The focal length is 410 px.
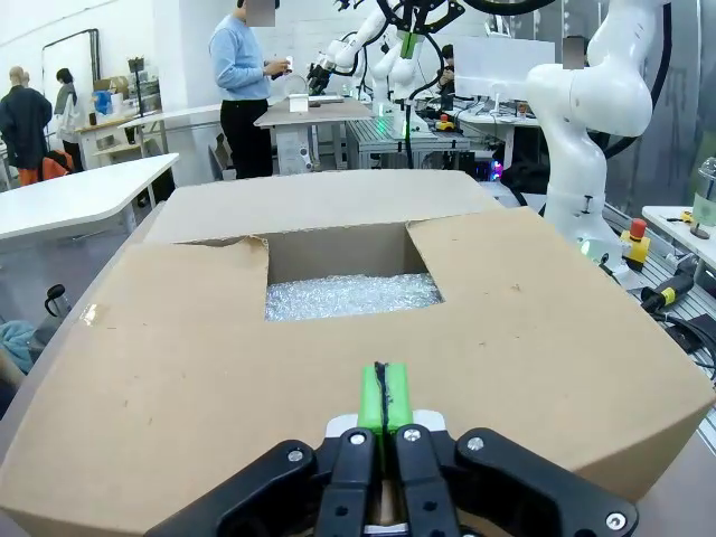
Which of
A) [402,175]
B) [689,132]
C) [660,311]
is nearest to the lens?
[402,175]

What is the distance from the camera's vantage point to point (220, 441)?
145 millimetres

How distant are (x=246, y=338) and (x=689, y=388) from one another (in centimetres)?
23.0

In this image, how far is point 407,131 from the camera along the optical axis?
205.3 cm

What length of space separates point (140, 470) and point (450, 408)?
0.128 m

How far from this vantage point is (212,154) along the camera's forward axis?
3817 mm

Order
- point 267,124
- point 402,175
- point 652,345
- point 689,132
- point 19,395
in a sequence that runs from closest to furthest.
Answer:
point 652,345, point 19,395, point 402,175, point 267,124, point 689,132

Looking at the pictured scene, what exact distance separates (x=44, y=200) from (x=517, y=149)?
2367mm

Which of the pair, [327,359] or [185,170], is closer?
[327,359]

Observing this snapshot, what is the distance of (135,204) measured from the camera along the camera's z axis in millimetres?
3654

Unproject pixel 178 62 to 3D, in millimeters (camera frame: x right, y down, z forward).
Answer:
(-1660, -1979, 3171)

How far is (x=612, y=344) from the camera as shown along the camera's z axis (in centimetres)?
18.3

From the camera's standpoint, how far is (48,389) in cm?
16.1

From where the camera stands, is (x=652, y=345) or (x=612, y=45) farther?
(x=612, y=45)

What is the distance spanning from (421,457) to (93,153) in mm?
4462

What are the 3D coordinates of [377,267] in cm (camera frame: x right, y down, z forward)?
(1.9, -0.5, 35.9)

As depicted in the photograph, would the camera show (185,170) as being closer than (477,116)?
No

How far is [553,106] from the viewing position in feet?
1.987

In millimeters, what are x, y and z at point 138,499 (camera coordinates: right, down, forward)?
(-80, 83, 118)

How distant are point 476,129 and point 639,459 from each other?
7.558 ft

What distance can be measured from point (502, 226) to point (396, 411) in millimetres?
236

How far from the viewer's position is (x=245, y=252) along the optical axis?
11.55 inches

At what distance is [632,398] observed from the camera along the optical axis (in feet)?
0.490
